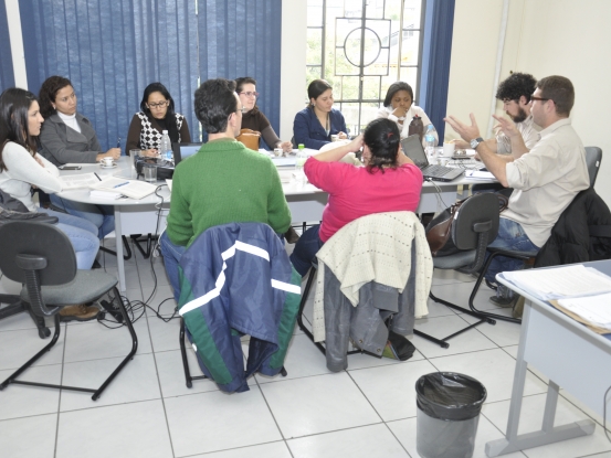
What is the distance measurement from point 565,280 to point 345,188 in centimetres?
98

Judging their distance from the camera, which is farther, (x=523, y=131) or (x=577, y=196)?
(x=523, y=131)

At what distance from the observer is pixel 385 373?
2.72 metres

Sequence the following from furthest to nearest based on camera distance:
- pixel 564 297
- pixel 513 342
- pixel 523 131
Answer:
pixel 523 131 → pixel 513 342 → pixel 564 297

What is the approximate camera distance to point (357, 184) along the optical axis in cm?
251

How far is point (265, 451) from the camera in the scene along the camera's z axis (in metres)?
2.18

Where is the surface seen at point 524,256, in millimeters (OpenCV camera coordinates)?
(1155, 146, 3100)

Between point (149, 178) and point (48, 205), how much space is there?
0.74 metres

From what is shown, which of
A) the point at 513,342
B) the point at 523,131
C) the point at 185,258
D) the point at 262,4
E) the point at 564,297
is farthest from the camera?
the point at 262,4

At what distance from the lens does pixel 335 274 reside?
97.4 inches

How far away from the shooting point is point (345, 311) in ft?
8.50

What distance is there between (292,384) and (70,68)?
3.14m

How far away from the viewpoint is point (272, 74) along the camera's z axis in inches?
194

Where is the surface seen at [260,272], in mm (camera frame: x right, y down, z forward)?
(-173, 165, 2238)

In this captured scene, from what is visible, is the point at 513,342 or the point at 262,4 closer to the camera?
the point at 513,342

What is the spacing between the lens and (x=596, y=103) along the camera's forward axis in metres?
4.57

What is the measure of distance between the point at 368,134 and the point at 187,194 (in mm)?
805

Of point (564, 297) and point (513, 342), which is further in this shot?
point (513, 342)

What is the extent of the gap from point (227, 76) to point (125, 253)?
5.56 ft

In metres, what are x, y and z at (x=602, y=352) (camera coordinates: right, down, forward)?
(0.90, 0.38, 1.79)

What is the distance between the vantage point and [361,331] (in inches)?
103

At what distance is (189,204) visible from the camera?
2.37m

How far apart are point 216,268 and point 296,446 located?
74 centimetres
